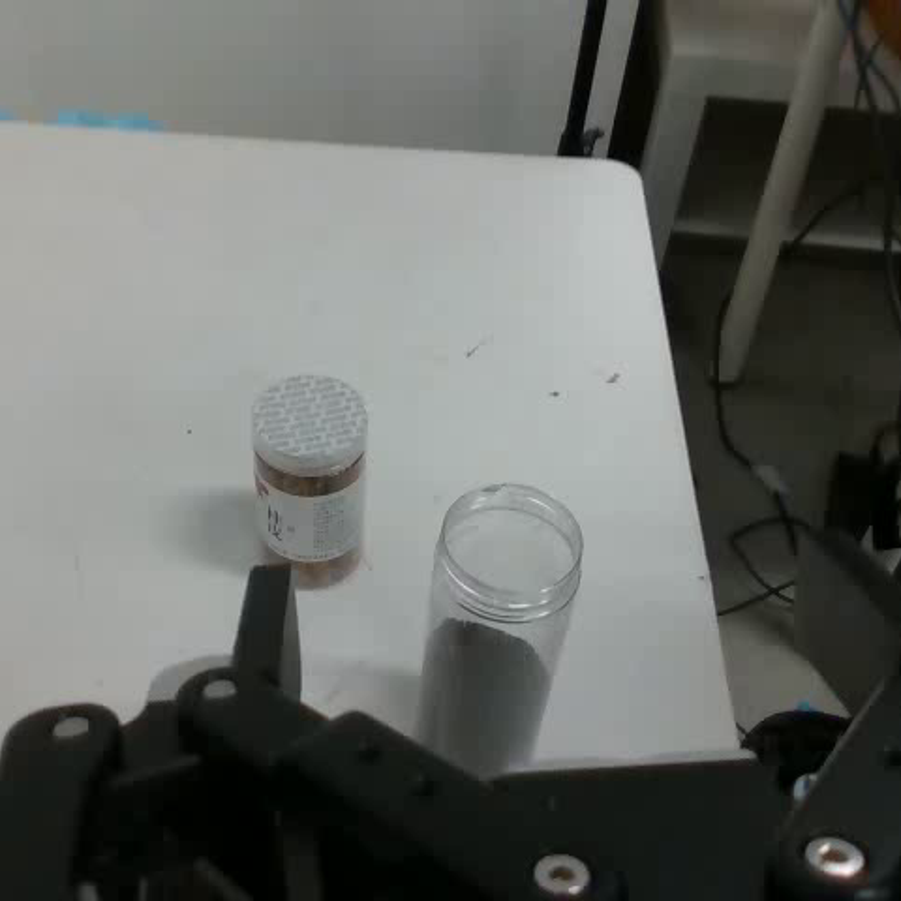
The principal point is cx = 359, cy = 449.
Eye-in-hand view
Query: Where is the spice jar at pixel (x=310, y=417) located with respect to the camera? Answer as x, y, z in meters, with axes x right, y down, z forward.
Result: (-0.027, -0.017, 0.611)
